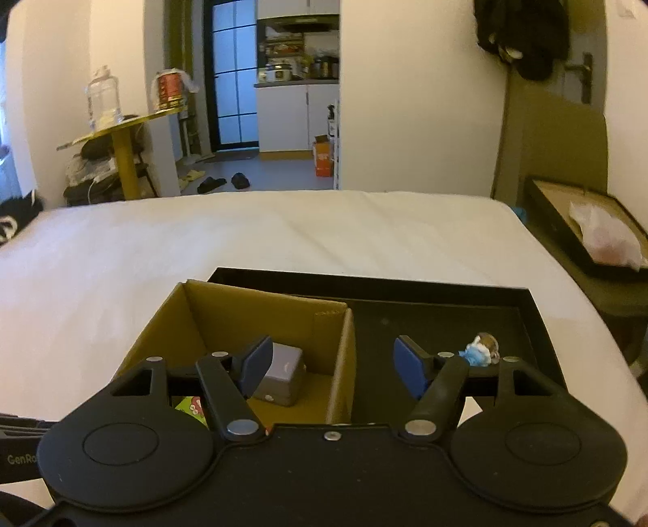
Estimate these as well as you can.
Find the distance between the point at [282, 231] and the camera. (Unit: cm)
54.9cm
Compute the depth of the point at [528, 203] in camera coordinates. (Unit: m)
0.644m
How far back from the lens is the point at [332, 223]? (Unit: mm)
575mm
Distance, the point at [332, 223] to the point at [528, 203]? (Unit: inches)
20.3in
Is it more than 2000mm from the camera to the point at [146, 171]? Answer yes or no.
No
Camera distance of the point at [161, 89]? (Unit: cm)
84.3cm
